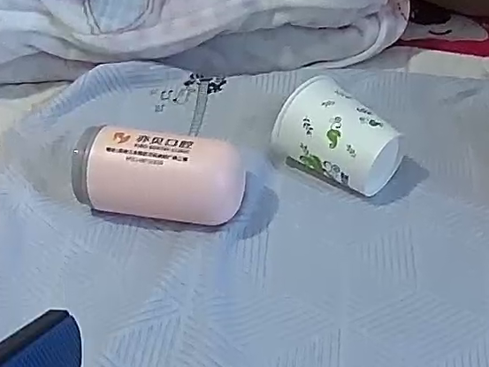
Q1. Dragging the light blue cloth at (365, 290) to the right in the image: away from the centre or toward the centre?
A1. Away from the centre

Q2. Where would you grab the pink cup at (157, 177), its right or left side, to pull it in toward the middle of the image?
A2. Right

